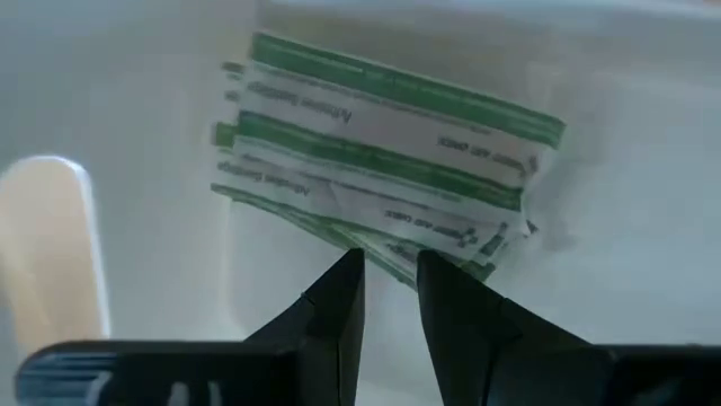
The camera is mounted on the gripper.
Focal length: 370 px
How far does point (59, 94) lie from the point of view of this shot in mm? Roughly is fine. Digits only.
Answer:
135
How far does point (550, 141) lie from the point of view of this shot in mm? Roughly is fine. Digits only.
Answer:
104
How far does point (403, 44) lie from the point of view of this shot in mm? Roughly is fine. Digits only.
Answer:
105
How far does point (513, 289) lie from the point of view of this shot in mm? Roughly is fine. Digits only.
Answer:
121
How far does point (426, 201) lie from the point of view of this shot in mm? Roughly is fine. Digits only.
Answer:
113
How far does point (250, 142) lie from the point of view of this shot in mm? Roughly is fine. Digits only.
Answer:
120
